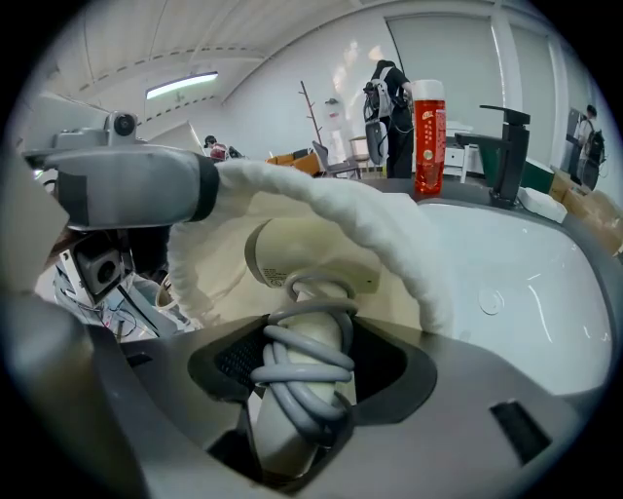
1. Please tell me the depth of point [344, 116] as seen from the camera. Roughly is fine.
roughly 7 ft
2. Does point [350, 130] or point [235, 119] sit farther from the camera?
point [235, 119]
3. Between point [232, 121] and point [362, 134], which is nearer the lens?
point [362, 134]
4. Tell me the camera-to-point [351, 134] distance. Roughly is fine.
roughly 7 ft
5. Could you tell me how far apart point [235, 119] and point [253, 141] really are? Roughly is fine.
roughly 3 ft
